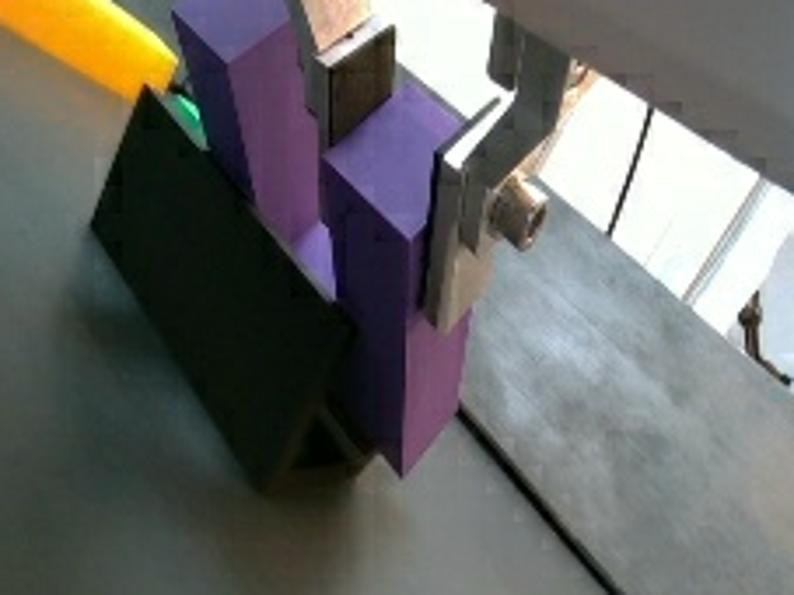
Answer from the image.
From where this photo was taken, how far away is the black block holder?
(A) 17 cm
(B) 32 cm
A
